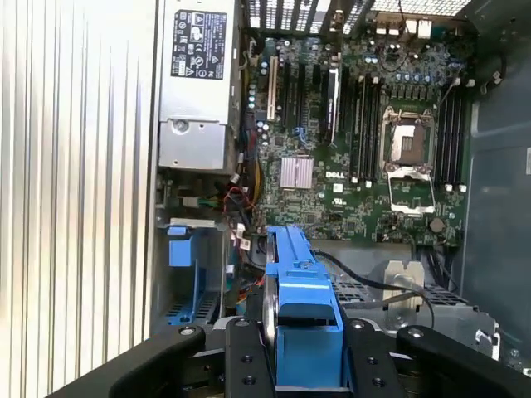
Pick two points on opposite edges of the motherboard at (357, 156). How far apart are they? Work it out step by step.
Actual size: about 28.8 cm
Opposite edges: (354, 240), (362, 37)
Size in pixels = sqrt((362 - 354)^2 + (240 - 37)^2) = 203 px
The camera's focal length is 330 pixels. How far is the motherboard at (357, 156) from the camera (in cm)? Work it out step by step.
Distance = focal length * actual size / size in pixels = 330 * 28.8 / 203 = 46.8 cm
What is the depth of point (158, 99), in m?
0.307
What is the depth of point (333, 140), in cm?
46.0
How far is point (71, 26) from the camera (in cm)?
46.9
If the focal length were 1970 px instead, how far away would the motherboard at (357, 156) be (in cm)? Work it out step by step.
Distance = focal length * actual size / size in pixels = 1970 * 28.8 / 203 = 279.5 cm
